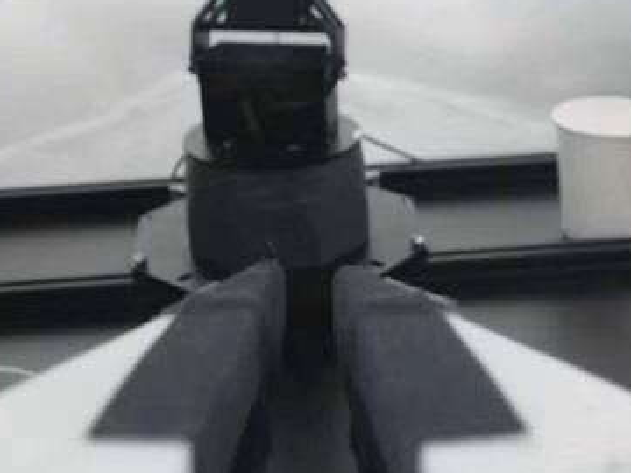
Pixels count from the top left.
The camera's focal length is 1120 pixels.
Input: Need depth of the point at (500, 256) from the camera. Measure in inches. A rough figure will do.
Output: From where the picture was taken, the point at (500, 256) is about 29 inches away.
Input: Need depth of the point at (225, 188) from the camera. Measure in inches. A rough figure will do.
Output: From where the picture was taken, the point at (225, 188) is about 27 inches away.
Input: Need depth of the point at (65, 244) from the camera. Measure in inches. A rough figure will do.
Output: From where the picture was taken, the point at (65, 244) is about 31 inches away.
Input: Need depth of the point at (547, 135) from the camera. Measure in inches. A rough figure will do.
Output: From where the picture was taken, the point at (547, 135) is about 38 inches away.
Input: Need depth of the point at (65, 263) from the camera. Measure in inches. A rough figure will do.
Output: From where the picture was taken, the point at (65, 263) is about 30 inches away.
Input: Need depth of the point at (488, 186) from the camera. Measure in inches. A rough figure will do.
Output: From where the picture was taken, the point at (488, 186) is about 34 inches away.
